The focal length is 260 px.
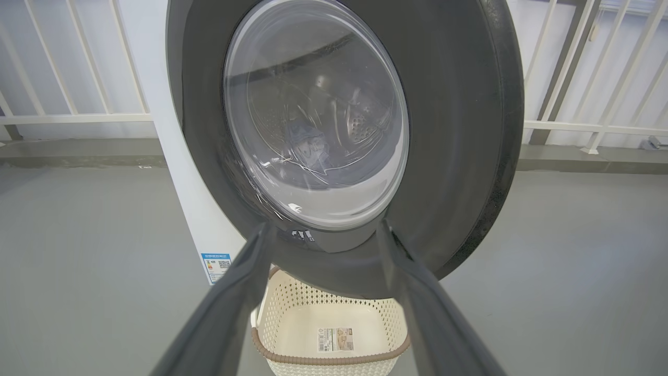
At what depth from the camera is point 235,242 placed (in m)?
0.55

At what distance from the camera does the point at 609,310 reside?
0.58 meters

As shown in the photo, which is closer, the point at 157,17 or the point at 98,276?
the point at 157,17

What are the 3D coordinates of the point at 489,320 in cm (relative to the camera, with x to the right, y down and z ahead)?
(35.5, 31.3, 56.7)

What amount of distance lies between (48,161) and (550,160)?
236.8cm

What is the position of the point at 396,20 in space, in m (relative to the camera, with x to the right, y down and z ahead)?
(0.051, -0.130, 0.200)

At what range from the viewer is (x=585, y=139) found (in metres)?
1.26

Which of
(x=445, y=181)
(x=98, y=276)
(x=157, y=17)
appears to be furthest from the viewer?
(x=98, y=276)

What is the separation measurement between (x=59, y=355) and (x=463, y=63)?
0.83m

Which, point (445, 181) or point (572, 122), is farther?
point (572, 122)

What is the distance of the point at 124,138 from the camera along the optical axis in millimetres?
1189

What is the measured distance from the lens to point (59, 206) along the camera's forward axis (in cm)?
90.5

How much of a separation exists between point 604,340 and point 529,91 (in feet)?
3.52

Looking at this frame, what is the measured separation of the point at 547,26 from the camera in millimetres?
1030

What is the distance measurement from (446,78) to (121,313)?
30.69 inches

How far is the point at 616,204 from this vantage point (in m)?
1.01

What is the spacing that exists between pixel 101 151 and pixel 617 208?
222.2cm

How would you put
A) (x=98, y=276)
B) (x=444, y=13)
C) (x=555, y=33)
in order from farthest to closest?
(x=555, y=33), (x=98, y=276), (x=444, y=13)

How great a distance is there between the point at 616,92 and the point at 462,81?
1552 millimetres

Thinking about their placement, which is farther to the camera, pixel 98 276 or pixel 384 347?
pixel 98 276

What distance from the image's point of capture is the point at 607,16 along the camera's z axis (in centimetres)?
94.8

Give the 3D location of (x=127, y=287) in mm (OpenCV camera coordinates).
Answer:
(-516, 264, 624)

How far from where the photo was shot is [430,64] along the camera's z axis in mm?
197
